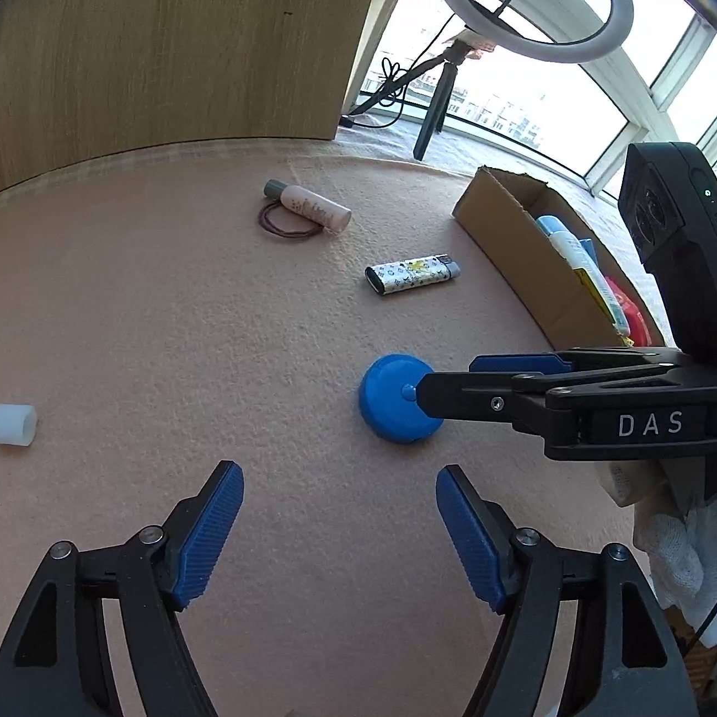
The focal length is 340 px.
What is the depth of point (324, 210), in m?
0.221
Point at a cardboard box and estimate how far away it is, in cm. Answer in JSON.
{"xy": [496, 210], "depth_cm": 25.4}
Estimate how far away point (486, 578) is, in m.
0.065
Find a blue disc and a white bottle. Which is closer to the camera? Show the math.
Blue disc: at (388, 407), depth ≈ 17.1 cm
White bottle: at (299, 200), depth ≈ 22.4 cm
Comparison: 17.1 < 22.4
Closer to the camera: blue disc
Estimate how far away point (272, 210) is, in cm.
23.3
